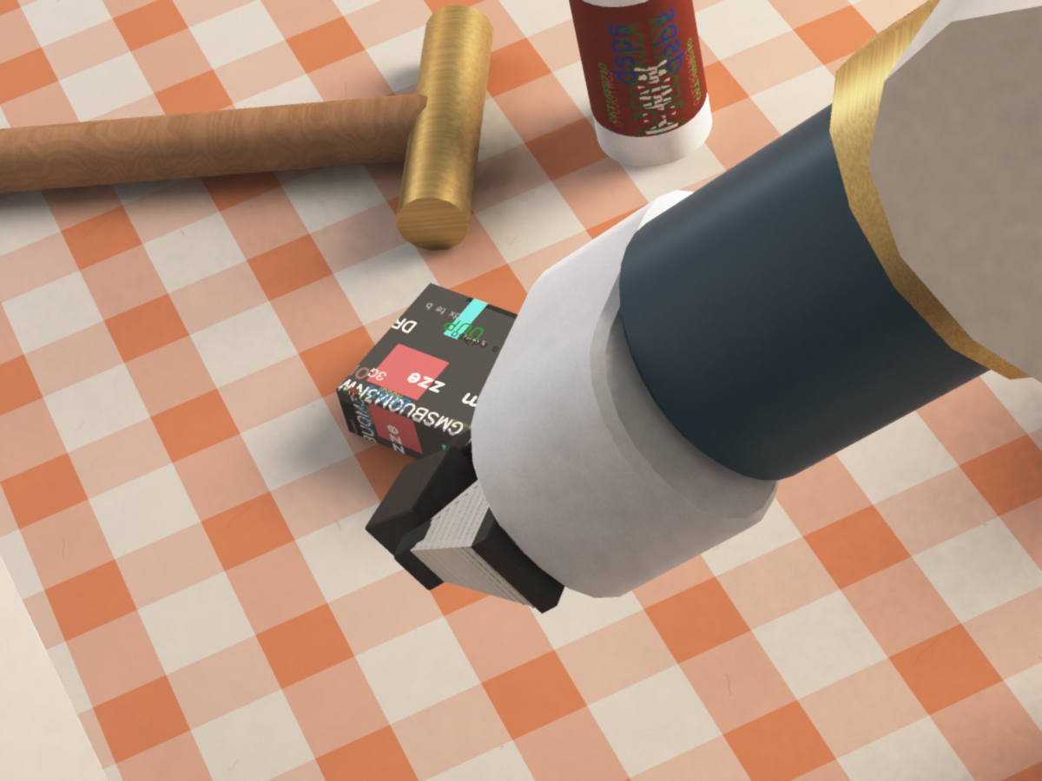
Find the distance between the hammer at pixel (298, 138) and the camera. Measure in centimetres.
105.3 cm.
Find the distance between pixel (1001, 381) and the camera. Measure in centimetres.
93.4 cm.
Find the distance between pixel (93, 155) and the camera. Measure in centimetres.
106.7 cm.
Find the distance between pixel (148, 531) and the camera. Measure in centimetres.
95.5 cm.
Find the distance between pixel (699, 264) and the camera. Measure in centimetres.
58.5 cm.
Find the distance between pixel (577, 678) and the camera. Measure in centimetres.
87.9 cm.
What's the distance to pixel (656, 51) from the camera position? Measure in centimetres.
100.0 cm.
